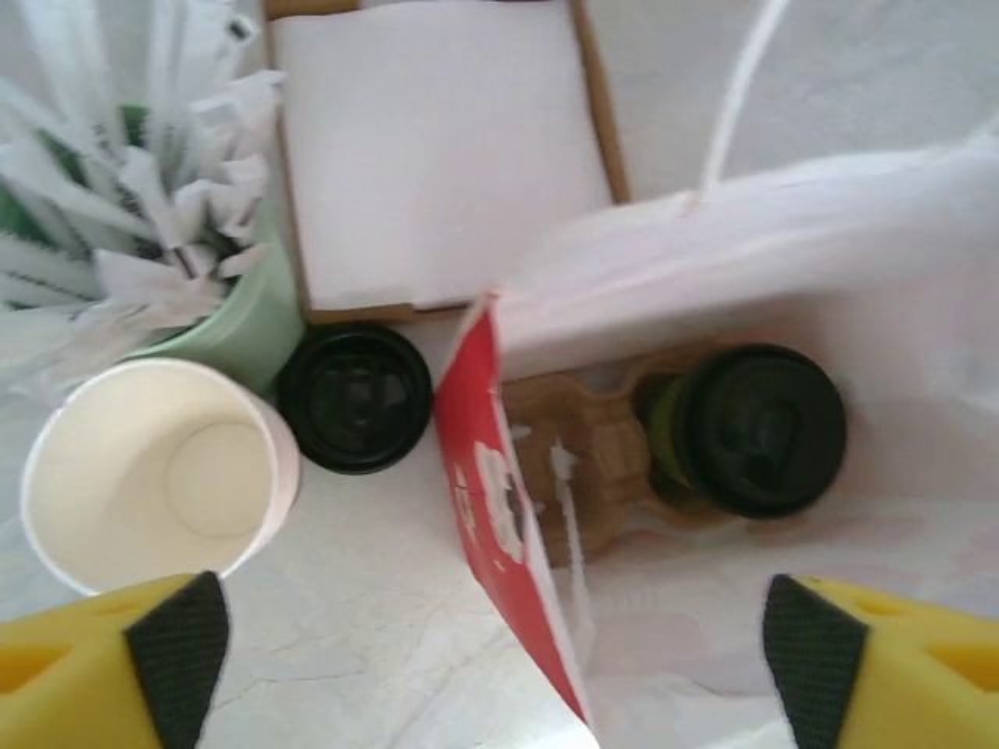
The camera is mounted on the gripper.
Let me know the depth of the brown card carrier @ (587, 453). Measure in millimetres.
366 millimetres

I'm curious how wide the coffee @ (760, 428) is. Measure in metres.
0.085 metres

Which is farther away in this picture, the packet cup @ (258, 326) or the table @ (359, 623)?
the table

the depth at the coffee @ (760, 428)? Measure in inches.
11.6 inches

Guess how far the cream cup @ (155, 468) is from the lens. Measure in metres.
0.303 metres

